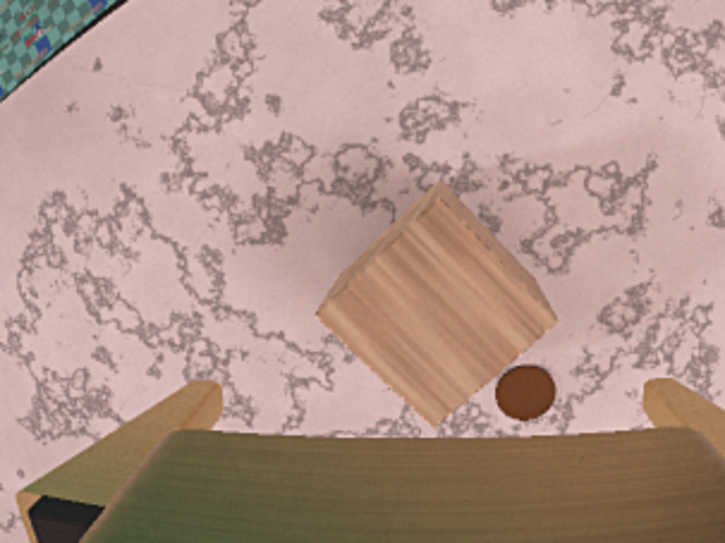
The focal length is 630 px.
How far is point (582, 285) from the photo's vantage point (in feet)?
0.779

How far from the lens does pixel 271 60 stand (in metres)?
0.232

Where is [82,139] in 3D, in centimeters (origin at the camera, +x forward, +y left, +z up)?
(25.0, 12.2, 5.4)

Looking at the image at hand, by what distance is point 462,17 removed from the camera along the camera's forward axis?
21.9cm

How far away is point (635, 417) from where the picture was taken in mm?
248

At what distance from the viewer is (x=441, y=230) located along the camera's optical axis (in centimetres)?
18.5

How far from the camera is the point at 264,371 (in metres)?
0.263

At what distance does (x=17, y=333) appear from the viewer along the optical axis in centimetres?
27.7

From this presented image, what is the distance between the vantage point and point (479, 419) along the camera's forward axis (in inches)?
10.09

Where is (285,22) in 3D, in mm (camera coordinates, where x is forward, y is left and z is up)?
(228, 31, 95)
